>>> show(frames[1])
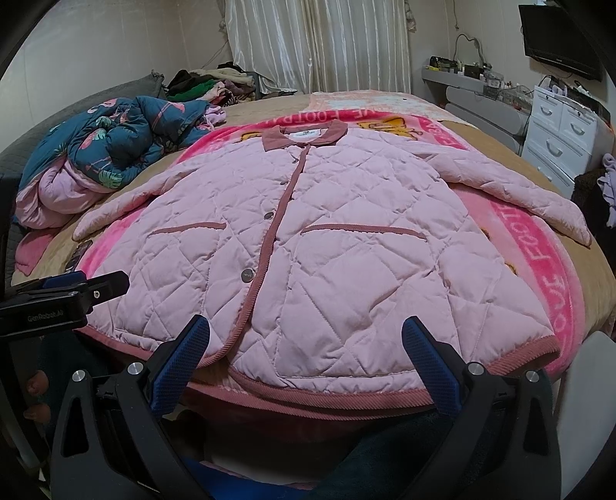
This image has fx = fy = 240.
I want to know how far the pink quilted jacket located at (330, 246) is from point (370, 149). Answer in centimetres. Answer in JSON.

{"value_cm": 31.9}

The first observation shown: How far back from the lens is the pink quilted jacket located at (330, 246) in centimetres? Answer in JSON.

{"value_cm": 23.8}

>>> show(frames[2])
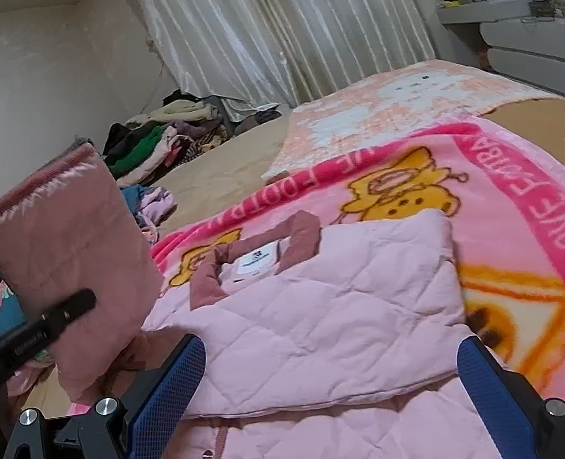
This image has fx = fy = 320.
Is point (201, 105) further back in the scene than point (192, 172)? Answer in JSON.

{"value": true}

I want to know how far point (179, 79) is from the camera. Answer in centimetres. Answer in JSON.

{"value_cm": 250.3}

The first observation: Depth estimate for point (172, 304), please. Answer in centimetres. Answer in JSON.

{"value_cm": 22.1}

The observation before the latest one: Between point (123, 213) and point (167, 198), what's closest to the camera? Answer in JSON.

{"value": "point (167, 198)"}

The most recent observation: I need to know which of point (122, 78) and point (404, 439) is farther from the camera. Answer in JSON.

{"value": "point (122, 78)"}

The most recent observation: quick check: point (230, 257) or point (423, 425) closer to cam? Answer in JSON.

{"value": "point (423, 425)"}

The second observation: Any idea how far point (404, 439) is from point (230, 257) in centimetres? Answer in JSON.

{"value_cm": 43.1}

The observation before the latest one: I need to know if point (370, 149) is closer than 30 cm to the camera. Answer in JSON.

{"value": false}

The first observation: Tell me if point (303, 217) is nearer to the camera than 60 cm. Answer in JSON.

{"value": true}

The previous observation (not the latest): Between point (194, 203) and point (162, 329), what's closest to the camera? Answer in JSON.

{"value": "point (162, 329)"}

